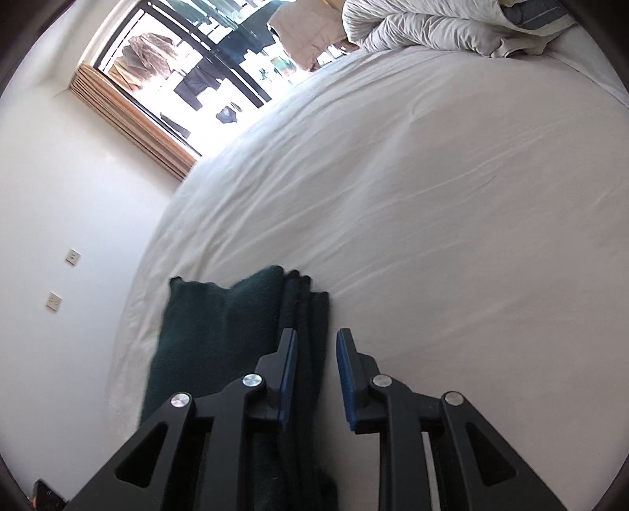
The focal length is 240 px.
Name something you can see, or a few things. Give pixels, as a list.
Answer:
- wall (71, 220)
- garment (220, 330)
- beige curtain (130, 114)

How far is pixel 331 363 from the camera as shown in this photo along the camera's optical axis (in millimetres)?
173

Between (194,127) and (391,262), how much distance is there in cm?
384.0

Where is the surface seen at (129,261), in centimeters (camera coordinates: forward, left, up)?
(141.0, 139.0, 9.2)

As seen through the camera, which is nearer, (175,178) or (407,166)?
(407,166)

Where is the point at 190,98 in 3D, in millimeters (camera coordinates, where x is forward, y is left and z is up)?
(2566, 1883, 2638)

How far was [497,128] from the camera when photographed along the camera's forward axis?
0.583 ft

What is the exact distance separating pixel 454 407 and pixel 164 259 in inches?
30.13

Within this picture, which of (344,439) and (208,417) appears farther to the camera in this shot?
(344,439)

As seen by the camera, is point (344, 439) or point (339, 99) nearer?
point (344, 439)

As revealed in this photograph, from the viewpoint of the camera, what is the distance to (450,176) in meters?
0.190

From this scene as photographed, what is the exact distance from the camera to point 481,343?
117mm

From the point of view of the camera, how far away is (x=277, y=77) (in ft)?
7.140

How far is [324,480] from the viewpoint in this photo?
0.397ft

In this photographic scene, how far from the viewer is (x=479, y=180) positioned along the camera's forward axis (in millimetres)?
169

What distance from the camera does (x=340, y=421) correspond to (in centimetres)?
14.4

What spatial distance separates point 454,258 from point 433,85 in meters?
0.361

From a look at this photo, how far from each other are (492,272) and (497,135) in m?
0.175
